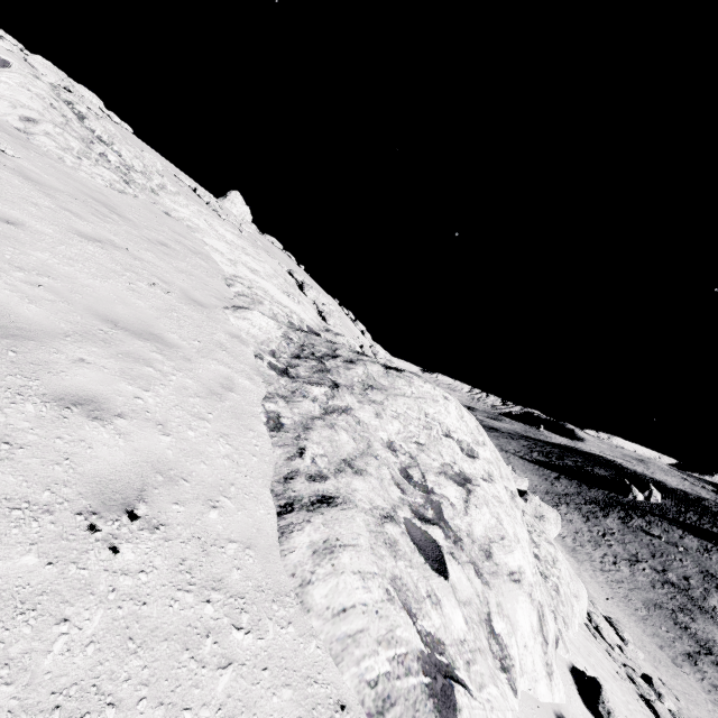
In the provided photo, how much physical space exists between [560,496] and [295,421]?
195ft

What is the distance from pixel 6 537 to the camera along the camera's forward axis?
2.38 m

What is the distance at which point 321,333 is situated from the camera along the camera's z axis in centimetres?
1279

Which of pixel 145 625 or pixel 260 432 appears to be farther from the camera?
pixel 260 432

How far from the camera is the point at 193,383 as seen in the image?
5262 millimetres

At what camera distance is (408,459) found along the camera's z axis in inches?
287

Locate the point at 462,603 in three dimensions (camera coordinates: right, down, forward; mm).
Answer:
(1502, 3531, 5195)

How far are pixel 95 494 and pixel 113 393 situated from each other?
4.48 ft

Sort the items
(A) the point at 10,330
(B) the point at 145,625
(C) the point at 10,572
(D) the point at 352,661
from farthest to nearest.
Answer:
(A) the point at 10,330 > (D) the point at 352,661 > (B) the point at 145,625 > (C) the point at 10,572

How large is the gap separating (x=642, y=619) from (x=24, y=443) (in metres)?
40.2

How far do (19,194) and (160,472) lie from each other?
673 centimetres

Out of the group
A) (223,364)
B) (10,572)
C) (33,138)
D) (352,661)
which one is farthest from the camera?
(33,138)

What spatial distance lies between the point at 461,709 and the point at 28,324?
6.26 m

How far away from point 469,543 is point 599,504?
6034 cm

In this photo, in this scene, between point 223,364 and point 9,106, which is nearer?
point 223,364

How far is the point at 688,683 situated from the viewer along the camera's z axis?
20.5 m

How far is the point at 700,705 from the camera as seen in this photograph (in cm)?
1812

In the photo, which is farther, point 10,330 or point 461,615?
point 461,615

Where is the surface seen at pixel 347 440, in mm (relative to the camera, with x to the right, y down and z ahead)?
(-211, 1458, 6438)

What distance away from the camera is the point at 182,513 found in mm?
3451

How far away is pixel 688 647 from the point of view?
26.4 metres

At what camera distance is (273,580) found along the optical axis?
3584 mm

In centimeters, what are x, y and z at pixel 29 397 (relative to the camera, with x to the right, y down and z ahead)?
(-301, 35, 328)
